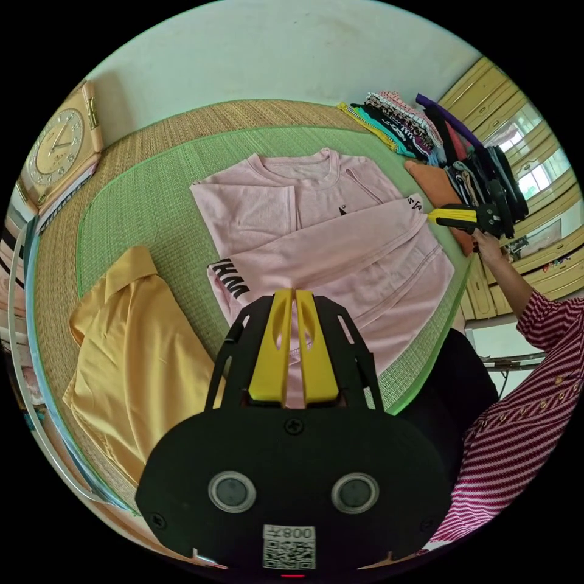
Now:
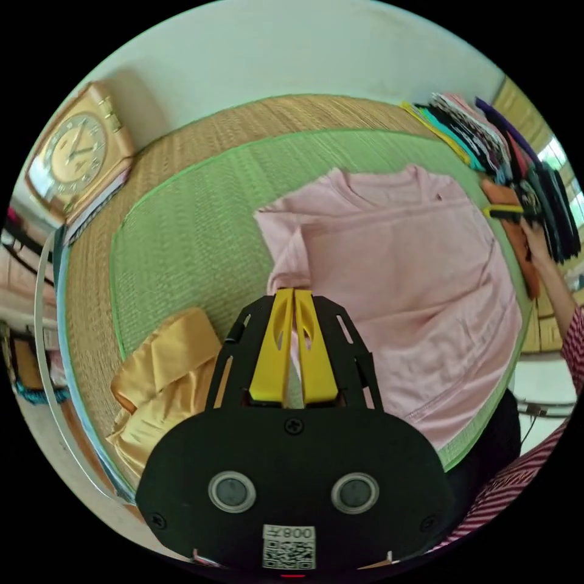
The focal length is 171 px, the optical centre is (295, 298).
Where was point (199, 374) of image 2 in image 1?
[137, 284]
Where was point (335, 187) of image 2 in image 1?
[252, 166]
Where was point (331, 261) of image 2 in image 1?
[243, 212]
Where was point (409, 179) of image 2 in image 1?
[320, 159]
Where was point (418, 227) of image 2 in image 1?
[321, 190]
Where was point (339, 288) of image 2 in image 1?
[247, 229]
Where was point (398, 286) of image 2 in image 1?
[299, 227]
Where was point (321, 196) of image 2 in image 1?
[240, 173]
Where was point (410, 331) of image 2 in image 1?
[311, 258]
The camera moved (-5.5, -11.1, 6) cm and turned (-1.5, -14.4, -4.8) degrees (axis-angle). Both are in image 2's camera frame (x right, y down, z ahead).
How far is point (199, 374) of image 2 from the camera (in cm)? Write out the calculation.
Match in image 1: (137, 284)
Lens distortion: too large to triangulate
Estimated depth ≈ 14.5 cm
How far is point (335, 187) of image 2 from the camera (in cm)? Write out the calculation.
Match in image 1: (252, 166)
Lens distortion: too large to triangulate
Estimated depth ≈ 23.2 cm
